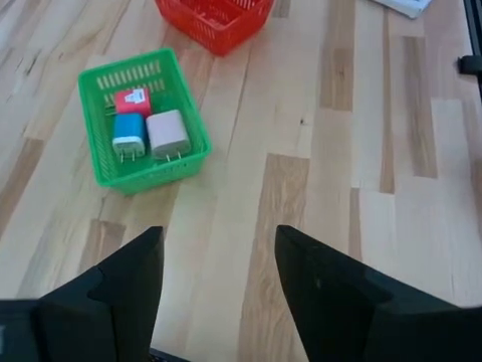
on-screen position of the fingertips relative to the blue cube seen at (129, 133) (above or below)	Below
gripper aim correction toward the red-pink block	Left 81 millimetres; up 17 millimetres
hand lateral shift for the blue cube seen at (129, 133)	Left 81 millimetres
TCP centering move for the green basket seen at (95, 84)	Left 126 millimetres; up 35 millimetres
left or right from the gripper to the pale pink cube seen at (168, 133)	Left
